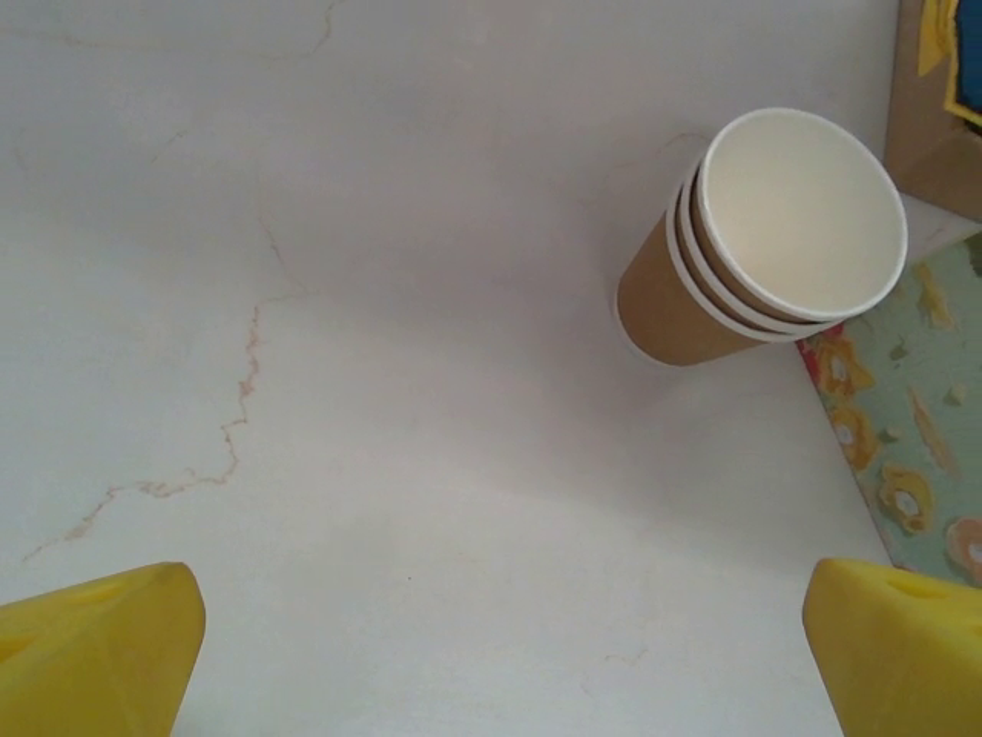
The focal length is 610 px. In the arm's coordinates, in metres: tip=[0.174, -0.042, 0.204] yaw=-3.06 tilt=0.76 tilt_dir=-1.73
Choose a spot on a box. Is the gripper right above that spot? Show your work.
Box: at (932, 146)
Where the gripper would land: (407, 562)
Offset right in the picture ≈ 0.306 m
Offset up in the picture ≈ 0.238 m
Picture right, in the arm's axes = (cos(yaw), sin(yaw)) = (cos(-3.06), sin(-3.06)) = (-0.997, -0.082)
Picture up, in the arm's axes = (-sin(yaw), cos(yaw)) = (0.082, -0.997)
Move = offset right × picture right + offset up × picture up = 0.306 × (-0.997, -0.082) + 0.238 × (0.082, -0.997) = (-0.286, -0.262) m
Target = tip + move = (0.174, -0.042) + (-0.286, -0.262) = (-0.112, -0.304) m
Distance to move = √((-0.286)² + (-0.262)²) = 0.388 m
Lined up (within 0.02 m)? 0.388 ≥ 0.02, so no
